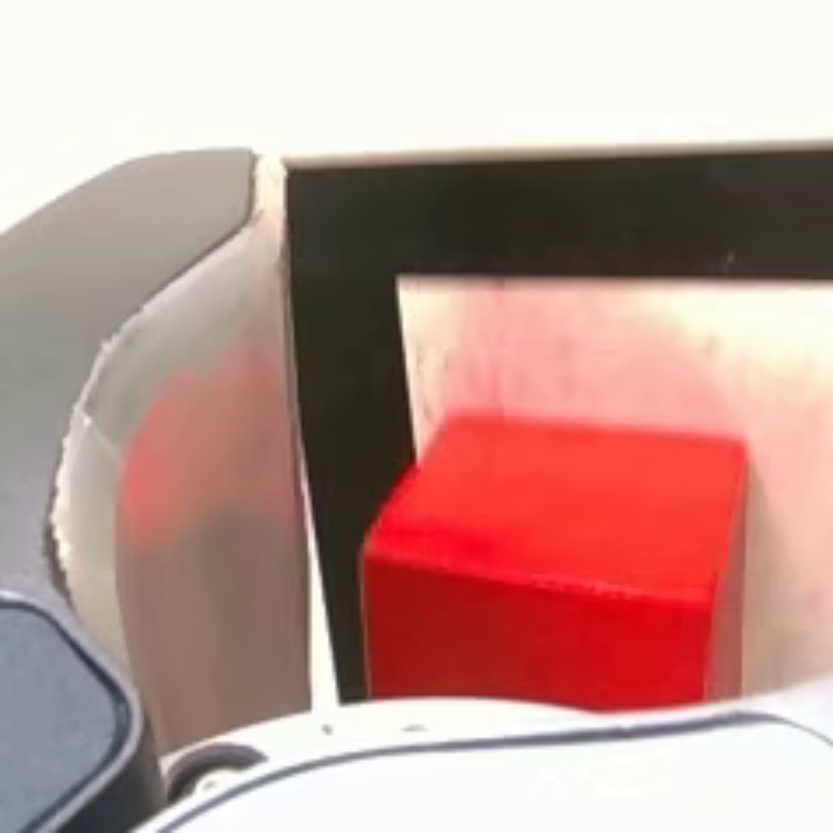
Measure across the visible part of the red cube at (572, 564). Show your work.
Real size ≈ 4.2 cm
Edge pixels: (366, 551), (736, 576)
Apparent size = √((736 − 366)² + (576 − 551)²) = 371 px
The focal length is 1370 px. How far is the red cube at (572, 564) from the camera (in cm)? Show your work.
Distance from the camera = focal length × real size / apparent size = 1370 × 4.2 / 371 = 15.5 cm
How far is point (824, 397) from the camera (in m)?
0.17
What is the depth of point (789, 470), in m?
0.18
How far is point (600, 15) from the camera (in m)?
0.17
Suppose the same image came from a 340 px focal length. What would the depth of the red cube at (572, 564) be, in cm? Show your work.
Distance from the camera = focal length × real size / apparent size = 340 × 4.2 / 371 = 3.8 cm
